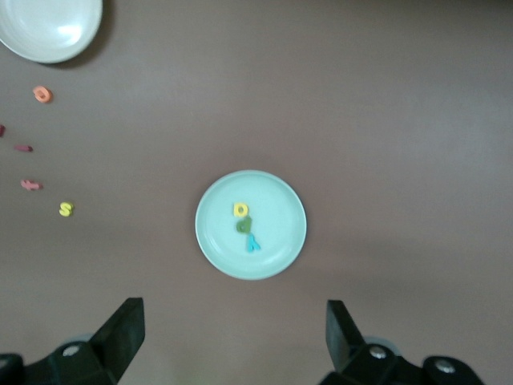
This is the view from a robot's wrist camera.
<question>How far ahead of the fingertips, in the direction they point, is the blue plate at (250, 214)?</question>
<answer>around 16.1 in</answer>
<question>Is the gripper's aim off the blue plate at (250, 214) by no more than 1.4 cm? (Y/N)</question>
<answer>N</answer>
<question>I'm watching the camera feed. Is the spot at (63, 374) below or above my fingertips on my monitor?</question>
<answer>below</answer>
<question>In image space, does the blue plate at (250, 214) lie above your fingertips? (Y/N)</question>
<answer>Y</answer>
